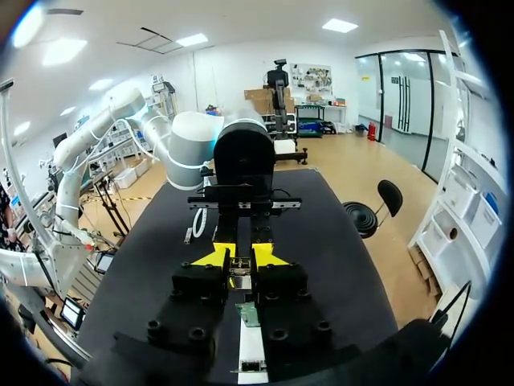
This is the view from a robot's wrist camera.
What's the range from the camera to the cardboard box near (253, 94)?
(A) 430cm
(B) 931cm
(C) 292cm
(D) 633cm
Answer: (C)
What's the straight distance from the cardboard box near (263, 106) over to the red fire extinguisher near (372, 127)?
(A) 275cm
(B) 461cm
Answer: (A)
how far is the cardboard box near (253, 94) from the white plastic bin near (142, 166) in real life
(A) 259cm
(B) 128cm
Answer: (A)
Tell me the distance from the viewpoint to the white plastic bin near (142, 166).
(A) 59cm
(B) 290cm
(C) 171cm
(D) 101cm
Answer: (B)
